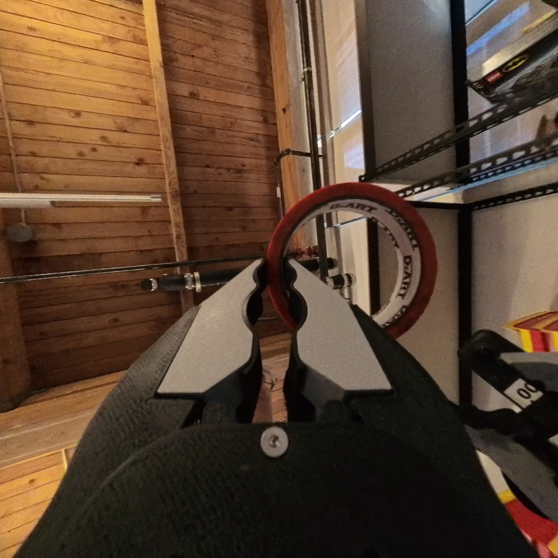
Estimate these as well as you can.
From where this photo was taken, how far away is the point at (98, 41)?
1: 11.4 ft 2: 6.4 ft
2: 6.4 ft
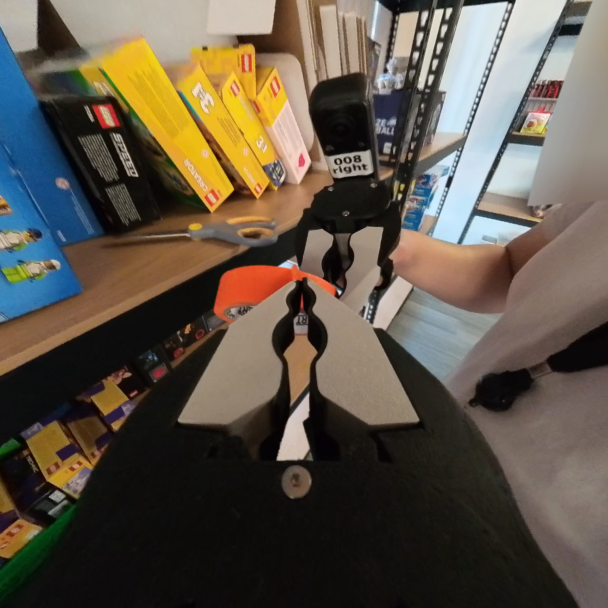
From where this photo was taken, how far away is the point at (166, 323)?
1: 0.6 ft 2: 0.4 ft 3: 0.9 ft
3: 0.9 ft
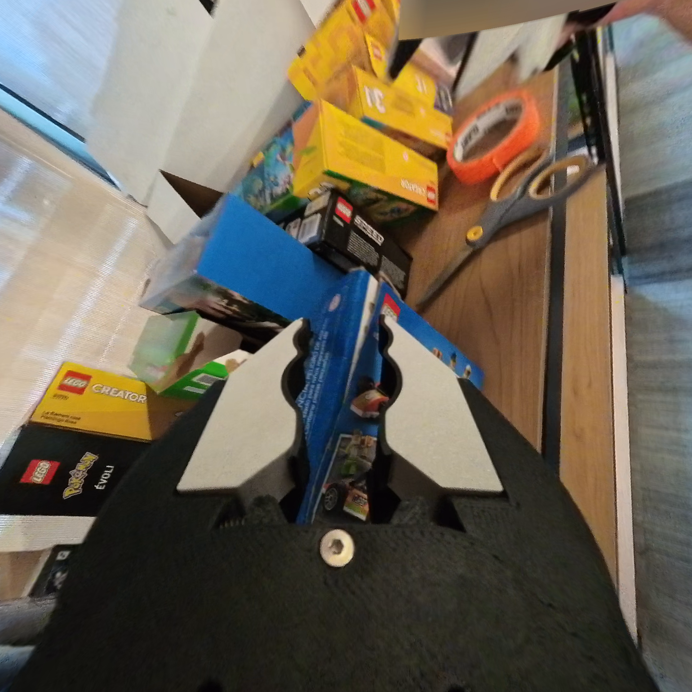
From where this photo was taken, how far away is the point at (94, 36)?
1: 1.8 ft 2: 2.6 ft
1: 1.8 ft
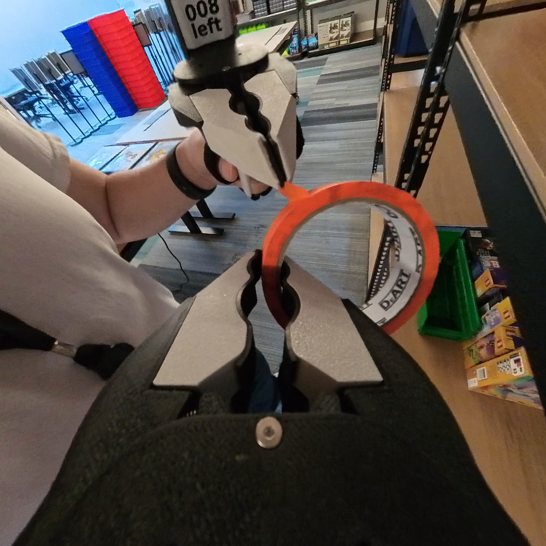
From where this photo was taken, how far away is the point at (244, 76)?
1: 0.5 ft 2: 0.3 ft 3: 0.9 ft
1: 0.5 ft
